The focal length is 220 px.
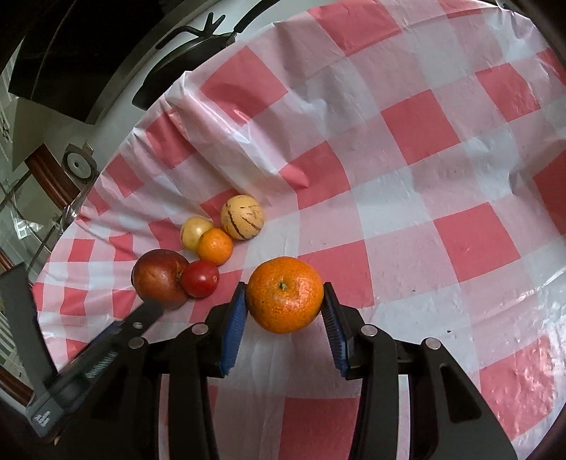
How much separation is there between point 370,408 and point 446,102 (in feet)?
0.705

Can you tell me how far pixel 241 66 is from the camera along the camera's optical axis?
0.137 meters

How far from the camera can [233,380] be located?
0.426 ft

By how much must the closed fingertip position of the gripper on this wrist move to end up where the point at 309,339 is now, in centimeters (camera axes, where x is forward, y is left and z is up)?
(0.0, -1.5, -3.2)

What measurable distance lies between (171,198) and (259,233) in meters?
0.123

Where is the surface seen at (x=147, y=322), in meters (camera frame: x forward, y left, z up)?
(0.133, 0.104, -0.067)

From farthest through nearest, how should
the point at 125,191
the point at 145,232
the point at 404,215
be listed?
1. the point at 145,232
2. the point at 125,191
3. the point at 404,215

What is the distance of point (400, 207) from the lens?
0.159 meters

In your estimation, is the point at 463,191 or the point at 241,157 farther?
the point at 241,157

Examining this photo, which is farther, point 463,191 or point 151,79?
point 151,79

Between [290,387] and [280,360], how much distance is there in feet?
0.069

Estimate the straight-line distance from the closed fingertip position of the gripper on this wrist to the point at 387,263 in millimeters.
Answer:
72

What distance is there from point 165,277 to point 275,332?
0.139m

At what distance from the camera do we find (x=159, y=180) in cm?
22.4

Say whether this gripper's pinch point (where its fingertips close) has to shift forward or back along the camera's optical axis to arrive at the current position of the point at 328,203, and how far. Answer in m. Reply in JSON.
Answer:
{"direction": "forward", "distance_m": 0.075}

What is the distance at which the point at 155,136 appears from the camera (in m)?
0.183

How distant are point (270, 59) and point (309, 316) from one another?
184 millimetres

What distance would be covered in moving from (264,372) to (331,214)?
0.142 meters

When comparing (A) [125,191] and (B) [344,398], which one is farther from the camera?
(A) [125,191]

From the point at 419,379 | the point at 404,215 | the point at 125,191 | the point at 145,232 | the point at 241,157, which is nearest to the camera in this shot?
the point at 419,379

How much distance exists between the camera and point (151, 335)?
0.207 meters

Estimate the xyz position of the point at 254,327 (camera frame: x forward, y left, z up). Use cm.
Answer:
(15.6, 2.2, -7.1)

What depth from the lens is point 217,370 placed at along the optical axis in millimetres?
61

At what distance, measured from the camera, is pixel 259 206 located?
0.225 m

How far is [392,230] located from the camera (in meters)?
0.152

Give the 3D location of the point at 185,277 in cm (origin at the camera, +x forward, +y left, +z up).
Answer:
(19.2, 9.5, -4.1)

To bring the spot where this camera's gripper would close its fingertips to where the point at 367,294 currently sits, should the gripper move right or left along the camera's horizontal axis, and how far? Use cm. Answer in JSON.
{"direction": "right", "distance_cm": 5.3}
